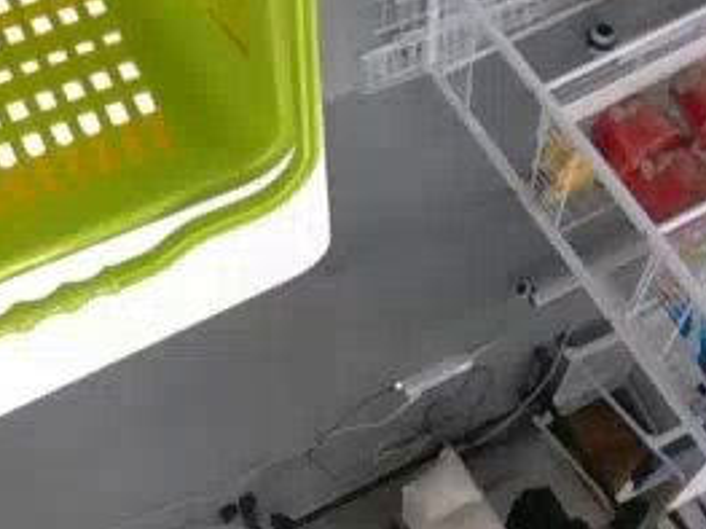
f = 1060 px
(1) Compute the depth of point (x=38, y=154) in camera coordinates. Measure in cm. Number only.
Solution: 42.0
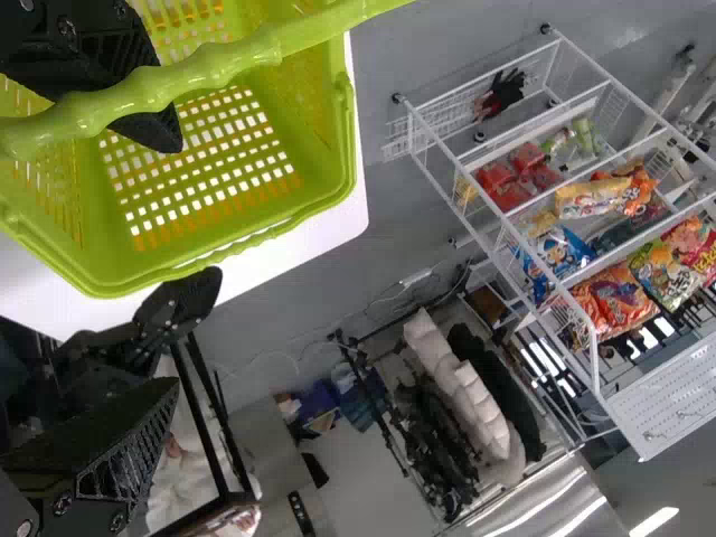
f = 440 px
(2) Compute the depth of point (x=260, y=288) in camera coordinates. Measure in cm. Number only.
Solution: 247.7
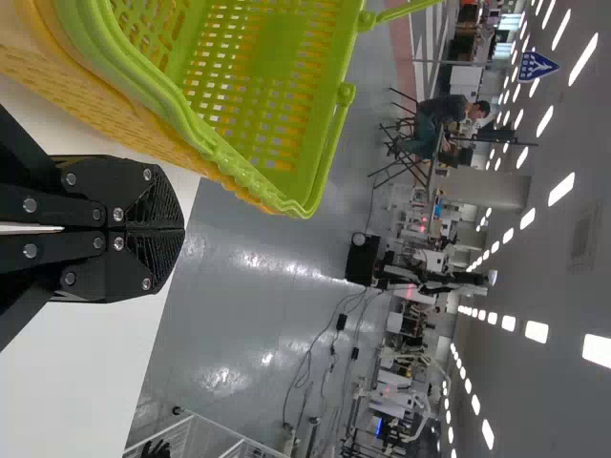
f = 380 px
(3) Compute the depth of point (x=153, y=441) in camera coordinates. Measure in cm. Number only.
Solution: 157.9
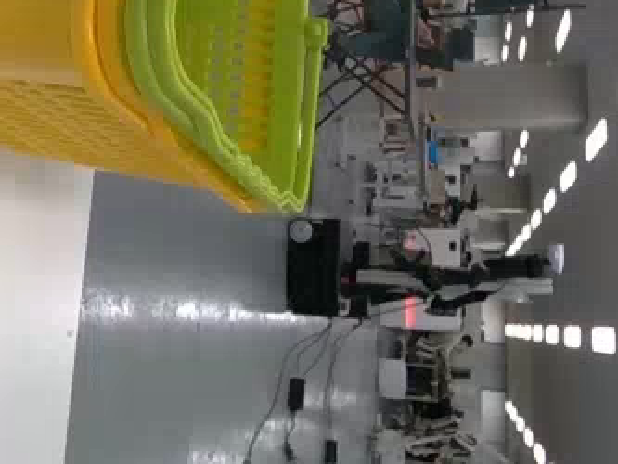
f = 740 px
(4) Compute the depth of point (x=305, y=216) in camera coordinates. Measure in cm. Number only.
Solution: 514.2
